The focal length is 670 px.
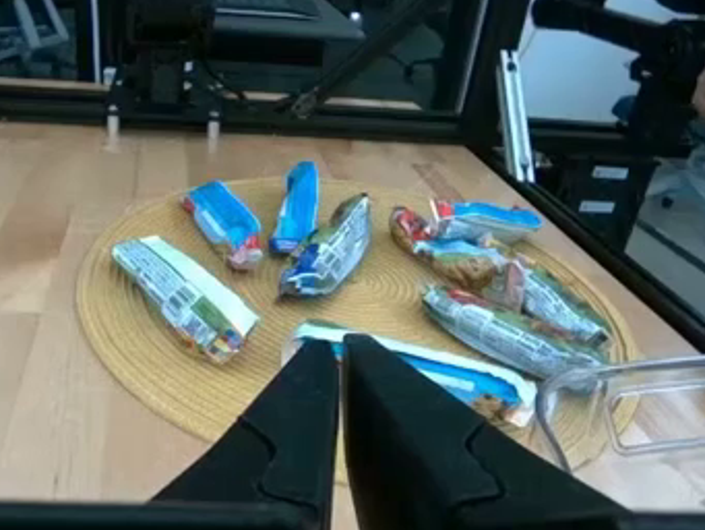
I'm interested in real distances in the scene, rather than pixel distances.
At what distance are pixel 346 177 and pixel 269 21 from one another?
522 millimetres

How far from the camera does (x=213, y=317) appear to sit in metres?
0.359

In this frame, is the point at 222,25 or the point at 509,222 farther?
the point at 222,25

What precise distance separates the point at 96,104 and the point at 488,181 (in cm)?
43.5

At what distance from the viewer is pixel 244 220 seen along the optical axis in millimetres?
491

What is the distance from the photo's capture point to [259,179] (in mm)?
631

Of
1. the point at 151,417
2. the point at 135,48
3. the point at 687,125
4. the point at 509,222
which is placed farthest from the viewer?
the point at 687,125

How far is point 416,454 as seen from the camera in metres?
0.070

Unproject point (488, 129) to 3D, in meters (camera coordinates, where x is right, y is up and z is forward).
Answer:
(0.153, 0.156, 0.797)

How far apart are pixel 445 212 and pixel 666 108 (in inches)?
19.33

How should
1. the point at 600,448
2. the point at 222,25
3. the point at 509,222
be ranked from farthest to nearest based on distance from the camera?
the point at 222,25
the point at 509,222
the point at 600,448

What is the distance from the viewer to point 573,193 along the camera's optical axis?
34.80 inches

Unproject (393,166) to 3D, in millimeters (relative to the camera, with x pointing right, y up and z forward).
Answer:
(41, 105, 725)

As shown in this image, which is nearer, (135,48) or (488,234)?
(488,234)

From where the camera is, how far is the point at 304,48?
1.077 metres

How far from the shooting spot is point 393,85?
827 mm

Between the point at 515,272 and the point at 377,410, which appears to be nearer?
the point at 377,410

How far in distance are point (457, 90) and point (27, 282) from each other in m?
0.554

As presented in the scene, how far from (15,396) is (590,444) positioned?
294 mm

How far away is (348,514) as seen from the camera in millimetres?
290

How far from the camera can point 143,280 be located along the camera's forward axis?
39.7 cm

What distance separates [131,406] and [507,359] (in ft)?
0.703

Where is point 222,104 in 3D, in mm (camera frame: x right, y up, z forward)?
(-150, 183, 748)
